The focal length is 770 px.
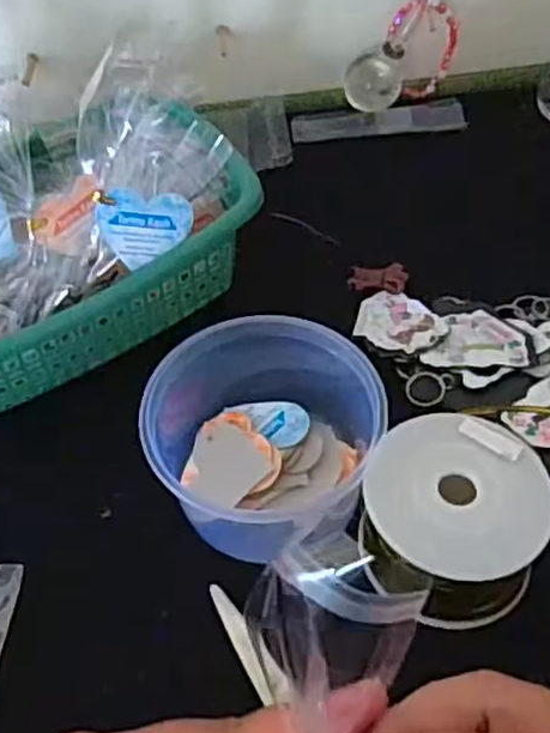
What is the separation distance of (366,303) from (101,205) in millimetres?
154

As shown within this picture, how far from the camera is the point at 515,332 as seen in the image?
1.274ft

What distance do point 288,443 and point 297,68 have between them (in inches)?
11.76

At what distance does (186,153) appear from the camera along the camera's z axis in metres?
0.378

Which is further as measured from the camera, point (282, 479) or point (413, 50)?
point (413, 50)

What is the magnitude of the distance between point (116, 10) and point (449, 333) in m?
0.301

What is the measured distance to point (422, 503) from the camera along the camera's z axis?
0.292 m

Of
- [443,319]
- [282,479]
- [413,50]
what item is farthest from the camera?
[413,50]

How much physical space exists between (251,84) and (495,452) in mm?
338

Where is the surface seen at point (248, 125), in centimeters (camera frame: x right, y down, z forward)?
(-1.8, -16.5, 51.5)

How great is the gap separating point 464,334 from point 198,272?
13.7 centimetres

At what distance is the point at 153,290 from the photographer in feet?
1.236

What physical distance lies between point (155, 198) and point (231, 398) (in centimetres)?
10.2

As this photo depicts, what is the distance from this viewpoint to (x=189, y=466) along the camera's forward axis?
1.158 feet

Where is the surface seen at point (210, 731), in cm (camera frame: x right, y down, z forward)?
(-1.8, 10.0, 22.0)

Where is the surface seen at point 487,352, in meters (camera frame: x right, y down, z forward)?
(0.101, -0.007, 0.379)

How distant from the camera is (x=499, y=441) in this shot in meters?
0.305

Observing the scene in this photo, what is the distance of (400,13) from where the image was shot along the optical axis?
49.7cm

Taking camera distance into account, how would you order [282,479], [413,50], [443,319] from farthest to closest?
[413,50]
[443,319]
[282,479]

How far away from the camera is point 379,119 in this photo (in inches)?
20.60

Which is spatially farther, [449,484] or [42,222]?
[42,222]

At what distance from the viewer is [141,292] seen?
14.64 inches

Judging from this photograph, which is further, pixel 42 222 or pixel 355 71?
pixel 355 71
